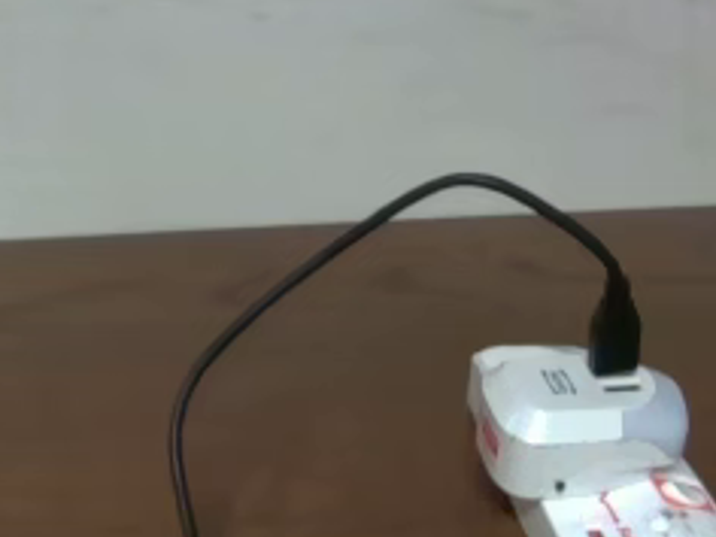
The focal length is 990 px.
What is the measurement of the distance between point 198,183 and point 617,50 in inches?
10.25

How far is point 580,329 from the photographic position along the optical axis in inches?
20.04

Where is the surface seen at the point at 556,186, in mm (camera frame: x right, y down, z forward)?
(123, -50, 640)

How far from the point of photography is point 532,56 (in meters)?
0.604

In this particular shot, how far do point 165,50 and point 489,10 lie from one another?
0.187 m

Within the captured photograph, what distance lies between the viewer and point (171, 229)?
61.7 centimetres

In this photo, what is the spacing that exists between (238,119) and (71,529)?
0.299 m

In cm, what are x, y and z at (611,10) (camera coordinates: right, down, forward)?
(14.4, -14.7, 59.9)

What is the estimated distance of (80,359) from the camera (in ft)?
1.574

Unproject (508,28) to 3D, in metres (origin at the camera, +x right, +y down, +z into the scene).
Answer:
(0.085, -0.137, 0.595)

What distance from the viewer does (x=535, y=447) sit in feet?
1.109

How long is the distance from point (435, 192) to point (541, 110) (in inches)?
3.12

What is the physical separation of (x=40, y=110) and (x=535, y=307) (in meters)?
0.303

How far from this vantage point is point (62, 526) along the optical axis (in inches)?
14.41

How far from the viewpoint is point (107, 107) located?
1.897 feet

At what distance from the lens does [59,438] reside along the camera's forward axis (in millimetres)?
419

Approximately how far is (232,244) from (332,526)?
10.69 inches

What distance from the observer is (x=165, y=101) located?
583mm

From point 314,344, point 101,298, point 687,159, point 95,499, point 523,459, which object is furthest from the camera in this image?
point 687,159

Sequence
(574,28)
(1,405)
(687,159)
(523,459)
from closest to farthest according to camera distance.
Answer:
(523,459) → (1,405) → (574,28) → (687,159)

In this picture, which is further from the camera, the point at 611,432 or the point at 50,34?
the point at 50,34

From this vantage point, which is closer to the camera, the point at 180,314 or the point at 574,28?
the point at 180,314

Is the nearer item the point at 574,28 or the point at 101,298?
the point at 101,298
